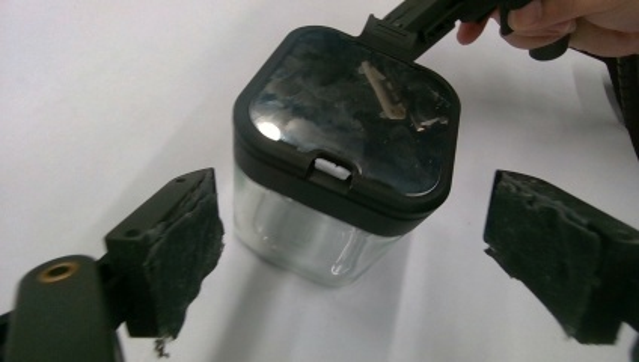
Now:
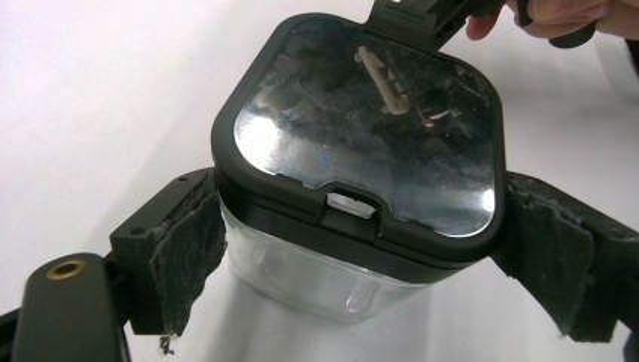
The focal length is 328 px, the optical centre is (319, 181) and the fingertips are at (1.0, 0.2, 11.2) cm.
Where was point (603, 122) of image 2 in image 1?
[578, 141]
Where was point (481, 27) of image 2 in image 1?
[470, 32]
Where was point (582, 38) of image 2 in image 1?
[557, 50]
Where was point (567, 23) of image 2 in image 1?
[542, 36]
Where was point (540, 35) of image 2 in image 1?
[520, 45]
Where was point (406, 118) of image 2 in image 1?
[379, 109]
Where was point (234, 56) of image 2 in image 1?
[248, 56]
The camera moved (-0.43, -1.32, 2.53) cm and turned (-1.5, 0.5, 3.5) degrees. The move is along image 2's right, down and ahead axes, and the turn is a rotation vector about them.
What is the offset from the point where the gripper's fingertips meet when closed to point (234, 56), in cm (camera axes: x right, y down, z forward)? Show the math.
In image 1: (248, 56)
Lens distortion: small
With the camera's turn undone = (248, 56) rotated by (1.5, -0.5, -3.5) degrees = (236, 51)
Shift in y = 51 - 56 = -5 px, too small to triangulate
Depth by eye ≈ 22.1 cm
Right of the camera = (x - centre x) × depth / focal length = (234 - 319) × 22.1 / 328 = -5.7 cm
Down from the camera = (y - centre y) × depth / focal length = (56 - 181) × 22.1 / 328 = -8.4 cm
Offset = (right, down, depth) - fingertips = (-5.7, -8.4, 22.1) - (1.0, 0.2, 11.2) = (-6.7, -8.6, 10.9) cm
Would the fingertips close on that exact spot? no
